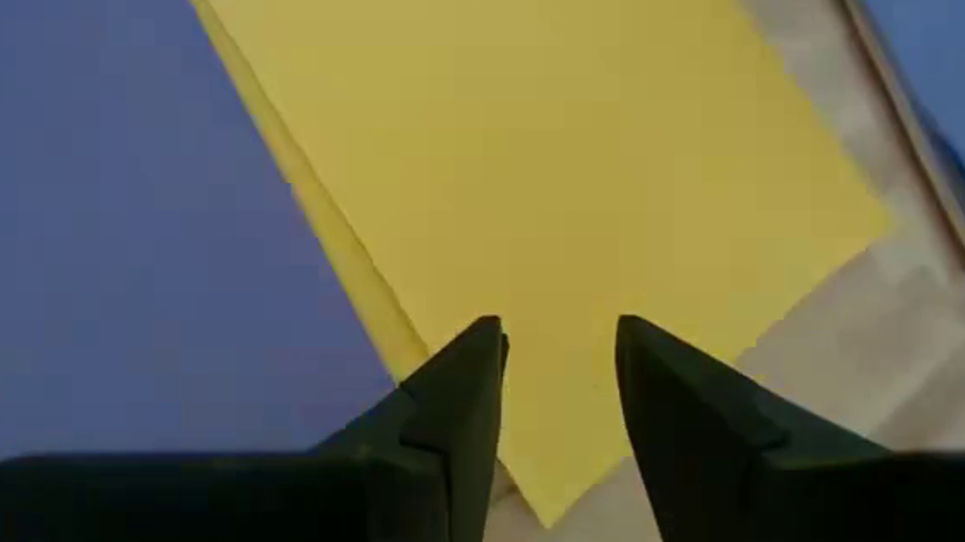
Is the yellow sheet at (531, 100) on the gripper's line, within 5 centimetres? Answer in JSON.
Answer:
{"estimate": true}
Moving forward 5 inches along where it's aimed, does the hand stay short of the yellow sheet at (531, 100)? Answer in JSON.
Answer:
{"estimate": true}
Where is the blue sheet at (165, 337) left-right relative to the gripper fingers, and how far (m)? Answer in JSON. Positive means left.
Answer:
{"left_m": 0.129}
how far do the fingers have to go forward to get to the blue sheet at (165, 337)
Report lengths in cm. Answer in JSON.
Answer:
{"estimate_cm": 6.8}
